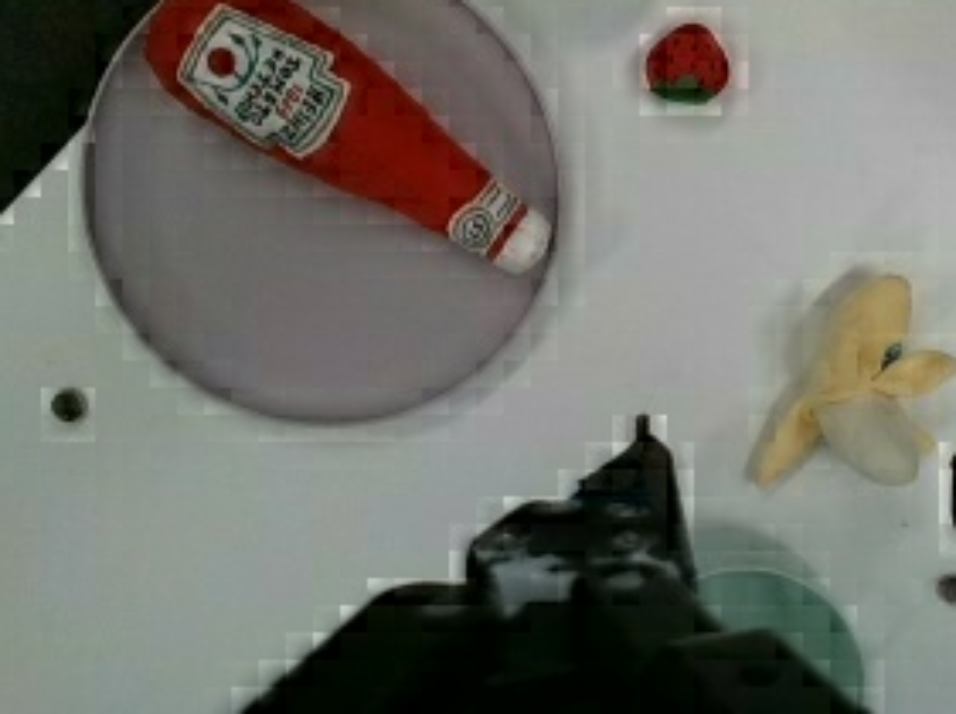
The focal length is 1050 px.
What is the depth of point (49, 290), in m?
0.568
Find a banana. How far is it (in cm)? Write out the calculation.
Location: (855, 385)
Edges: (810, 369), (923, 432)
Size in the image = sqrt((923 - 810)^2 + (432 - 369)^2) = 129 px
Real size: about 7.1 cm
Depth = focal length * real size / size in the image = 1050 * 7.1 / 129 = 57.8 cm
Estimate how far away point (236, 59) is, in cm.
51.3
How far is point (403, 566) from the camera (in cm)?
57.2
